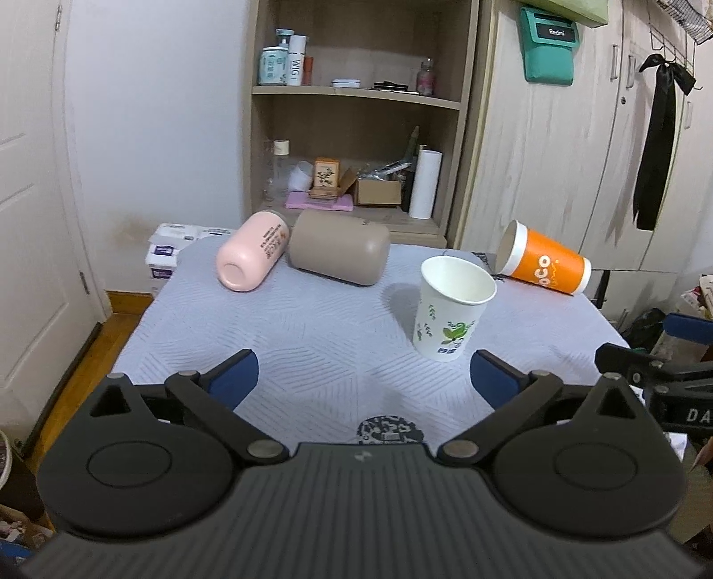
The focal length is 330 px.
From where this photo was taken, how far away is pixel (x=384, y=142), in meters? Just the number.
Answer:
0.952
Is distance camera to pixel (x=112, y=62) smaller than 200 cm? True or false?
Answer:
true
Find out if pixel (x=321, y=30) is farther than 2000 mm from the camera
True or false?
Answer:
false
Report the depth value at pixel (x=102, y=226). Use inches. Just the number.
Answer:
41.7
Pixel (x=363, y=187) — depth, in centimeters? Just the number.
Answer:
85.0
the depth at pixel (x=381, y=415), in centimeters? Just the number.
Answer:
24.1
